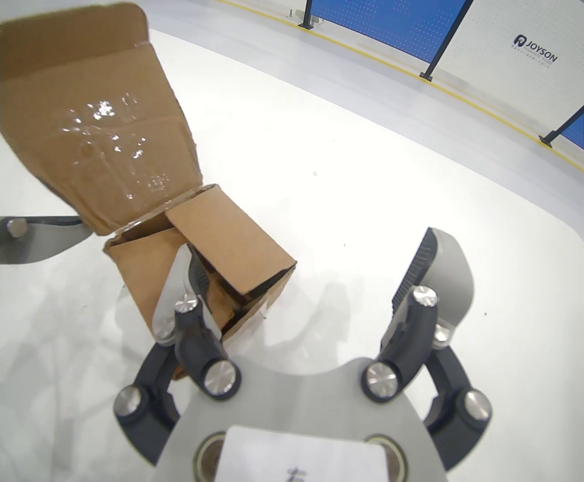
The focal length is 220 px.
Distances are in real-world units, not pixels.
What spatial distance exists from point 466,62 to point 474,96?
0.38m

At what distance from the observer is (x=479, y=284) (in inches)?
9.97

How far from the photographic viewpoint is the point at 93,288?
168 millimetres

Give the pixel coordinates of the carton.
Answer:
[233,242]

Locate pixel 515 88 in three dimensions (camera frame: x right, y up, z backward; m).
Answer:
(2.178, 1.389, -2.070)

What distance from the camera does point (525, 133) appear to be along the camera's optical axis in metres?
2.27

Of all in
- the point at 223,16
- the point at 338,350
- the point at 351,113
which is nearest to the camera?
the point at 338,350

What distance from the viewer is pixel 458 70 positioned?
2.22 metres

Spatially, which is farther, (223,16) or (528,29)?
(223,16)

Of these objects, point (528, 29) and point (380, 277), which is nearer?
point (380, 277)

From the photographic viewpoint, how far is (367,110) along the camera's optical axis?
1.79m

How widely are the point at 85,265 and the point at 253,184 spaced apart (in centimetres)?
17.9

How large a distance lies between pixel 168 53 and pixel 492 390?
663 mm

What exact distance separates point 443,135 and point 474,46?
1.09 metres

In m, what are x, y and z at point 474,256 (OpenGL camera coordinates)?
(0.225, -0.038, -0.276)

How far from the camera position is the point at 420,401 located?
17.5cm

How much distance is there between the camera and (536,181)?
70.98 inches

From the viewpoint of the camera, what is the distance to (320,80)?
190.1 centimetres
